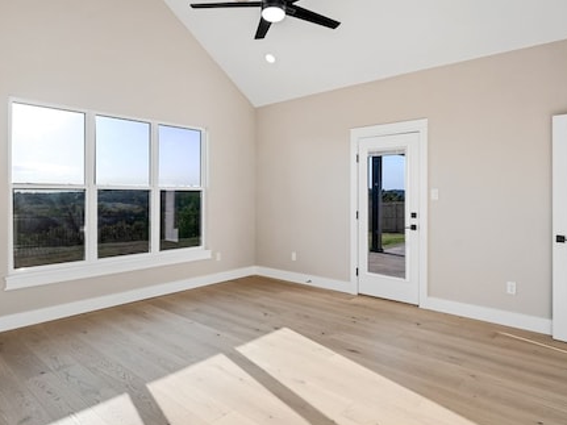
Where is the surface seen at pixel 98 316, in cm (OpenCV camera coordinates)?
(-204, 114, 446)

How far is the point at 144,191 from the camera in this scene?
523 centimetres

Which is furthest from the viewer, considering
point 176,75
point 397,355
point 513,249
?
point 176,75

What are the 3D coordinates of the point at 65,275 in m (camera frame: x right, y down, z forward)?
(-2.39, 0.68, 4.42)

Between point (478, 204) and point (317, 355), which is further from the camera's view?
point (478, 204)

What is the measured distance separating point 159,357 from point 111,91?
3.16m

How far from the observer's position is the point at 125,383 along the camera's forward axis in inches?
116

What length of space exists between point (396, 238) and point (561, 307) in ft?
5.96

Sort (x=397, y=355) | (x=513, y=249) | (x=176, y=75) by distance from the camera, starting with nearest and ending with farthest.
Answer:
(x=397, y=355) < (x=513, y=249) < (x=176, y=75)

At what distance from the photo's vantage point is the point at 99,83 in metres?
4.61

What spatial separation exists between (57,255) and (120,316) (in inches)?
37.8

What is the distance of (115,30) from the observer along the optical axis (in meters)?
4.70

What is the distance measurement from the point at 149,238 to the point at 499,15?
4705 mm

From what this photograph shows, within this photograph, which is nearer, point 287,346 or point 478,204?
point 287,346

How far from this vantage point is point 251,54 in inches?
212

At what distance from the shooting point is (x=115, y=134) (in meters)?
4.88

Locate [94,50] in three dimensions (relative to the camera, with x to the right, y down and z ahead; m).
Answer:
(-2.19, -1.88, 4.53)

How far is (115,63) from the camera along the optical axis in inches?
186

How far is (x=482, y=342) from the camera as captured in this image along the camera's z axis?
144 inches

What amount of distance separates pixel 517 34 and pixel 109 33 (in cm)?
447

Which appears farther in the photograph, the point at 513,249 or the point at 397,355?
the point at 513,249

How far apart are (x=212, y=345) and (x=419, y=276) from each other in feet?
8.34

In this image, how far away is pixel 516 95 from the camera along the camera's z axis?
154 inches
